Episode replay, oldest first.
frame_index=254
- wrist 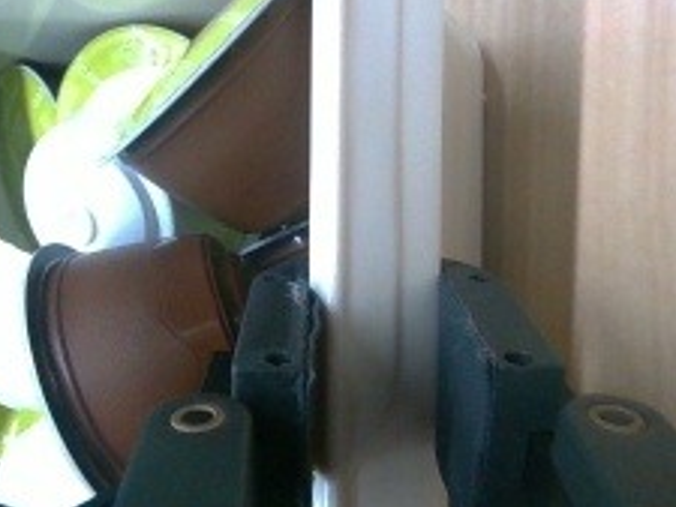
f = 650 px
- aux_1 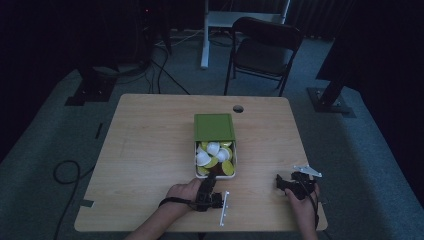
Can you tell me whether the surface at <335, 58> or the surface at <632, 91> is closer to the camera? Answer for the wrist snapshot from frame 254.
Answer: the surface at <335, 58>
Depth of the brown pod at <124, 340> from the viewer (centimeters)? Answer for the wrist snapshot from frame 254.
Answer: about 9.4 cm
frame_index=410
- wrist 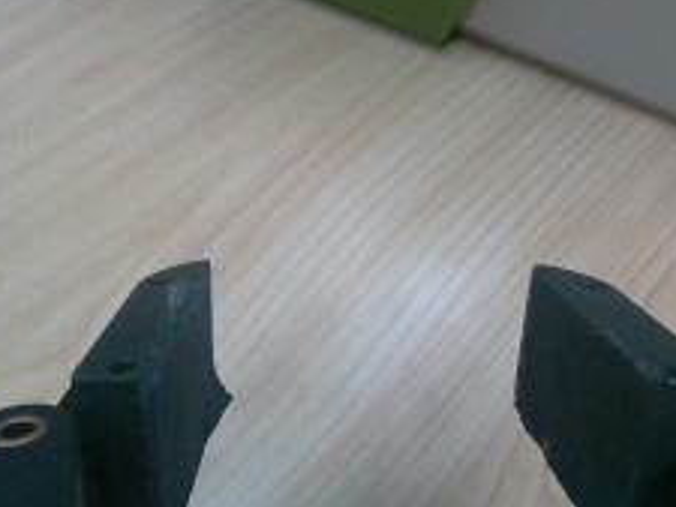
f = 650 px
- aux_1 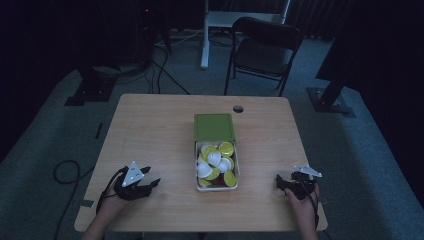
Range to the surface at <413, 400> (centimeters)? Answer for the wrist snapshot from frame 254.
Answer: about 8.8 cm
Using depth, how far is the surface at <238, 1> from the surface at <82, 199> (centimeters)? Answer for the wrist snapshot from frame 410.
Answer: about 11.8 cm
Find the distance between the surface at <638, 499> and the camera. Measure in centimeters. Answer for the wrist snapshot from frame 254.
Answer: about 5.7 cm
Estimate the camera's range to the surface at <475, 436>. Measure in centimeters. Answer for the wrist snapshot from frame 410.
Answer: about 15.1 cm
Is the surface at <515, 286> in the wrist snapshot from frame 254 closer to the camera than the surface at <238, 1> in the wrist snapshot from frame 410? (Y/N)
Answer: Y
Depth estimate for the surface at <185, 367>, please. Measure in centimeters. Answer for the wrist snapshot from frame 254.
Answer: about 9.3 cm
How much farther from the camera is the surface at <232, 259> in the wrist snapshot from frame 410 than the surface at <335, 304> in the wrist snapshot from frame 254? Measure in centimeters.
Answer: 10.6 cm
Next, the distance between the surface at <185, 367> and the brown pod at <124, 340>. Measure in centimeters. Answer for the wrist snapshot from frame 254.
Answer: about 1.0 cm
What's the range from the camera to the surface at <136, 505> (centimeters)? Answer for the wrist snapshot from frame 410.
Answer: about 7.4 cm
